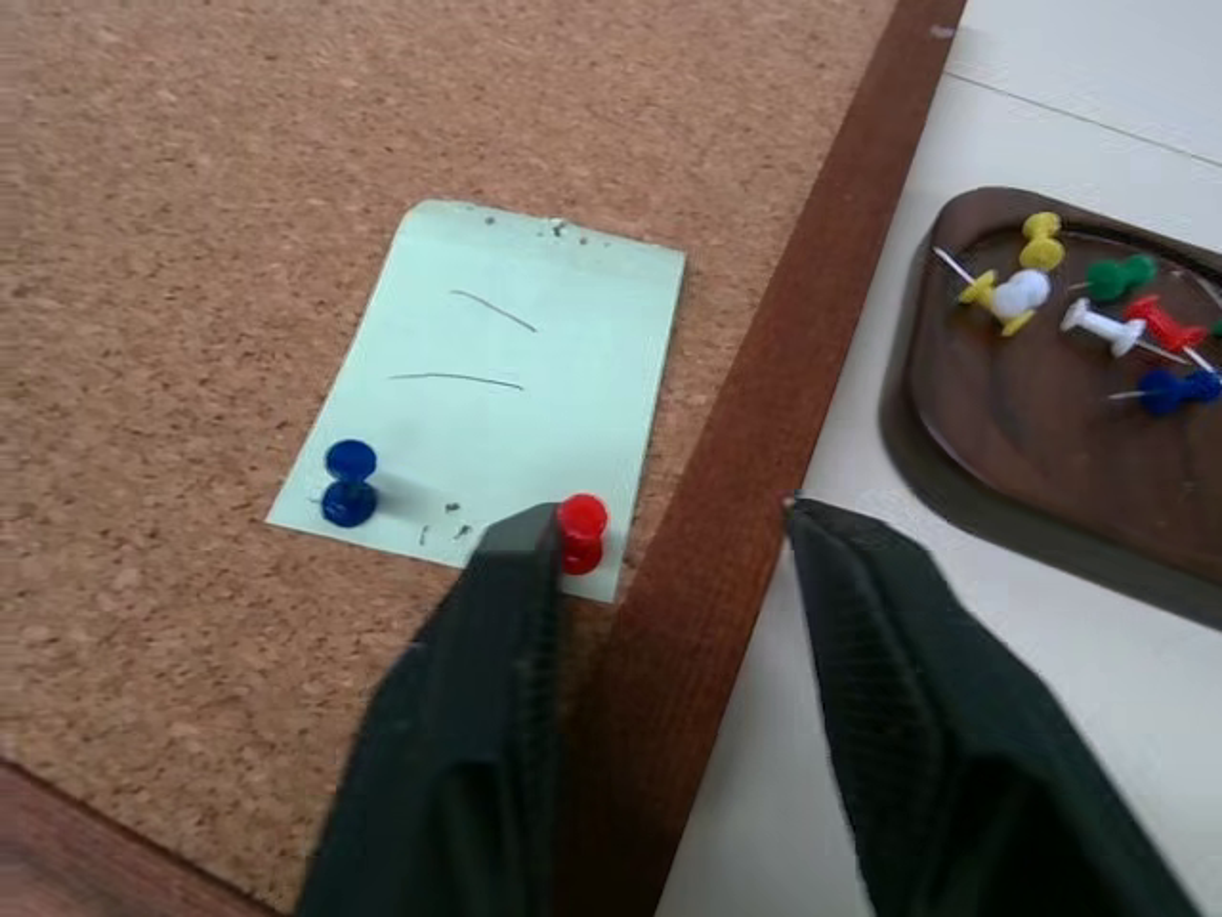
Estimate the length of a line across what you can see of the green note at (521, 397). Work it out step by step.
Physical size ≈ 5.0 cm
Edges: (349, 357), (650, 427)
Apparent size = √((650 - 349)² + (427 - 357)²) = 309 px
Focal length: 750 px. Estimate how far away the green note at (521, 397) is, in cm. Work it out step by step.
Distance from the camera = focal length · physical size / apparent size = 750 · 5.0 / 309 = 12.1 cm
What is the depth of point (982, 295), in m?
0.144
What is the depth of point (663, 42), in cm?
18.2
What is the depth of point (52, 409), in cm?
11.0
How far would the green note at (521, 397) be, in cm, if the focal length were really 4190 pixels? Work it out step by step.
Distance from the camera = focal length · physical size / apparent size = 4190 · 5.0 / 309 = 67.8 cm
